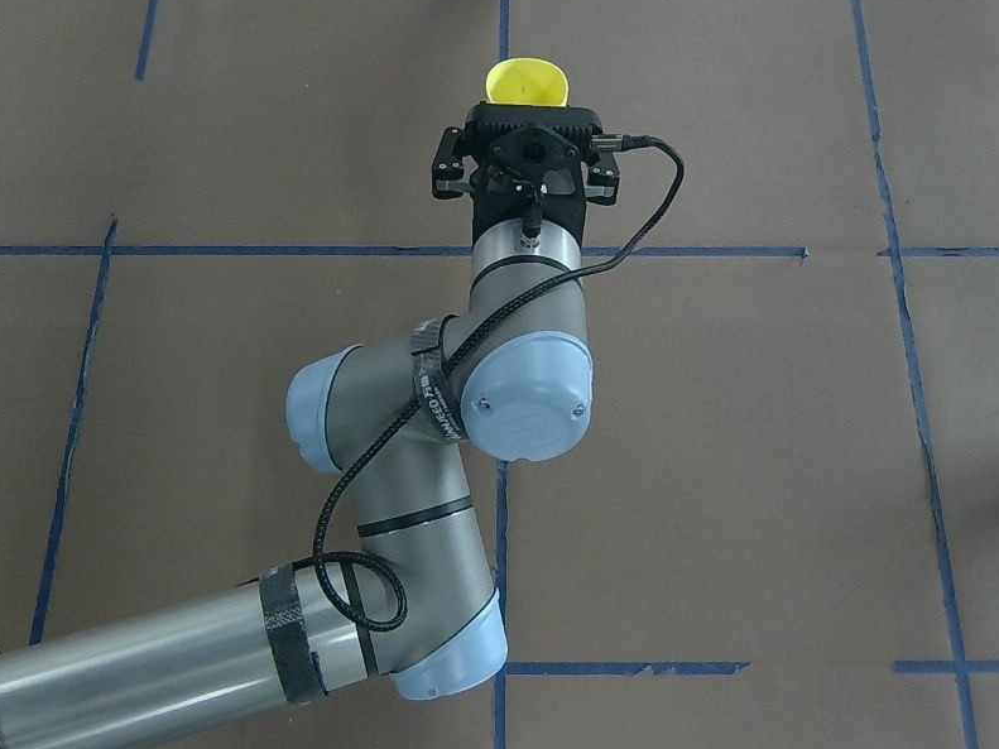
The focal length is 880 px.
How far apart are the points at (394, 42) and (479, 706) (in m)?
0.697
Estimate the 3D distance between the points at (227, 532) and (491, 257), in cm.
40.0
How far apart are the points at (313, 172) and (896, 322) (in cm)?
61.3
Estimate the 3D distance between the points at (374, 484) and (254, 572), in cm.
31.1
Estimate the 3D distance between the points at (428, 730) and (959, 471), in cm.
53.2
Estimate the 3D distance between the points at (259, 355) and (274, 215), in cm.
15.3
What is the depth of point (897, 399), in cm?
84.5
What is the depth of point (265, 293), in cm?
88.5
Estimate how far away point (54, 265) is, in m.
0.891
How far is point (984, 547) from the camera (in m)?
0.795
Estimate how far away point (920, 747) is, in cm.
73.7
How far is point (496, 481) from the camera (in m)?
0.814
